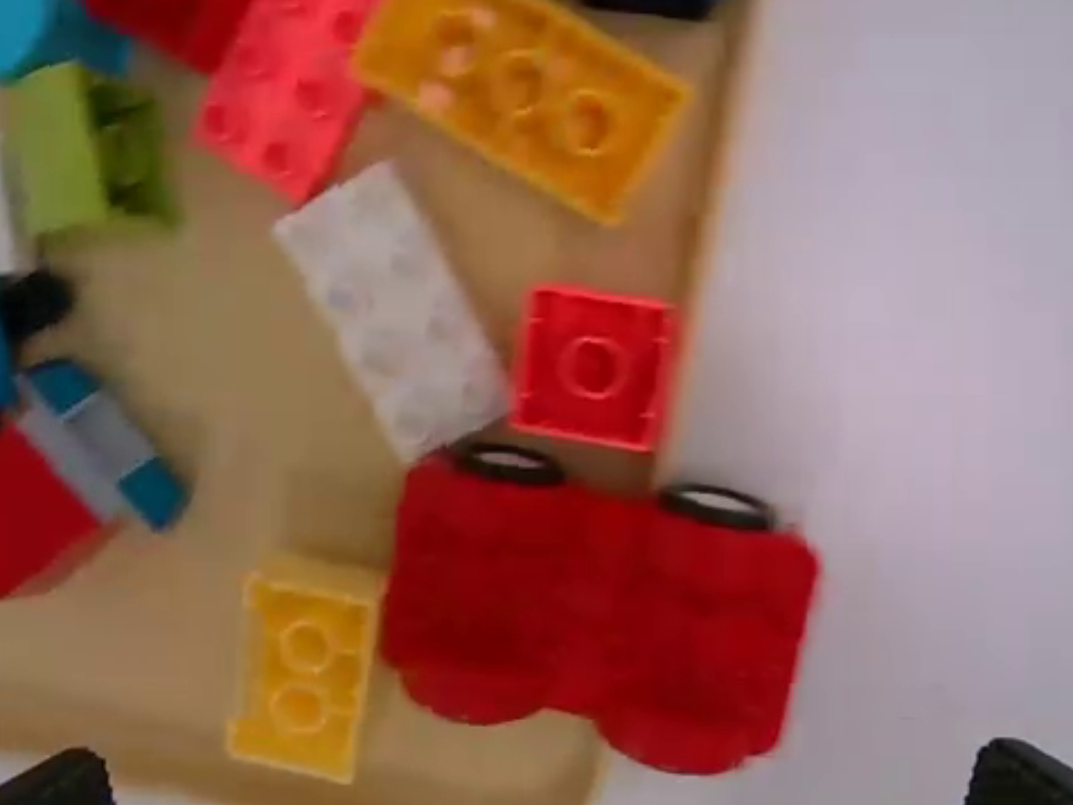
[request] what length is the yellow brick located at (305, 682)
[reply] 5.2 cm
[request] If I drew a straight line from the yellow brick located at (305, 682) to the longer yellow-orange brick located at (519, 80), how long would it be?
[reply] 14.5 cm
[request] How wide does the hand have to open to take the yellow brick located at (305, 682)?
[reply] 3.2 cm
[request] Depth-wise, the longer yellow-orange brick located at (519, 80) or the wooden tray located at (206, 792): which comes first?
[reply] The longer yellow-orange brick
[request] What distance separates the yellow brick located at (305, 682) from the camera?
[reply] 21.2 cm
